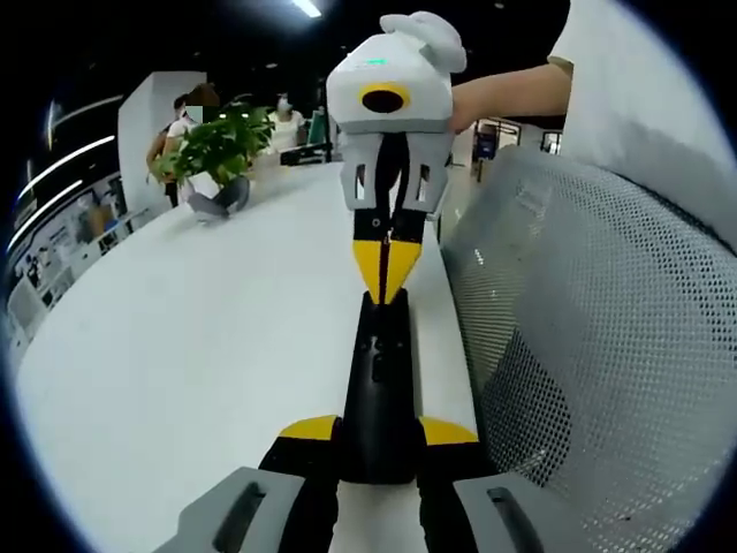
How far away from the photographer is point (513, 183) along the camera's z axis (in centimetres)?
20.8

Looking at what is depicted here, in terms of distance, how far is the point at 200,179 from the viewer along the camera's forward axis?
49.1 centimetres

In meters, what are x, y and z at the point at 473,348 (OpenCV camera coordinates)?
(0.078, 0.043, 0.189)

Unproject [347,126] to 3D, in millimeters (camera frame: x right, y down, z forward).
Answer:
(-22, -111, 130)

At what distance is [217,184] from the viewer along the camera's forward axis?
0.491 m

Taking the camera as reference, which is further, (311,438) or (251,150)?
(251,150)

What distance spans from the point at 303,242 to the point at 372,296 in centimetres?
19.2

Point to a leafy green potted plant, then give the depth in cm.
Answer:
(217,145), 40.6 cm

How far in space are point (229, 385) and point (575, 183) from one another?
0.997 feet

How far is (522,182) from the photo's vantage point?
0.638ft

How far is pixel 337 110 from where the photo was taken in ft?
0.375

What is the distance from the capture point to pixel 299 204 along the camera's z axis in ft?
1.631

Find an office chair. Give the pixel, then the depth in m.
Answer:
(587, 335), 0.101 m

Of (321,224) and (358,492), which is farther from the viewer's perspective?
(321,224)

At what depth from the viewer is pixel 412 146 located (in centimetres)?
14.2

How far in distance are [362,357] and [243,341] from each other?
0.108 metres

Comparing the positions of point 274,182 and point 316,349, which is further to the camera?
point 274,182

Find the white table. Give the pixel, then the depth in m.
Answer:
(195, 345), 0.167 m

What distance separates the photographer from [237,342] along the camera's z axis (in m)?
0.174
